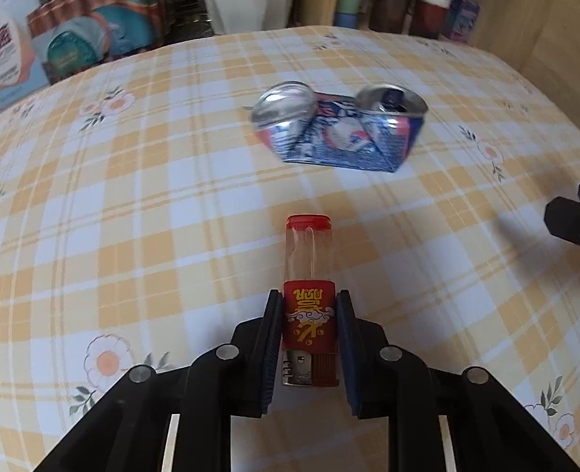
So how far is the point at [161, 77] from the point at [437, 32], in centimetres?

Looks like 50.2 cm.

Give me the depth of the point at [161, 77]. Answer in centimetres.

Roughly 24.6 cm.

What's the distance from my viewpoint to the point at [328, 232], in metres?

Estimated at 0.145 m.

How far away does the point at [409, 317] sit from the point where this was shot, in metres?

It's 0.133 m away.

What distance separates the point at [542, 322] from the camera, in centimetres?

12.8 cm.

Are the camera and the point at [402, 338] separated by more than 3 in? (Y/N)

Y

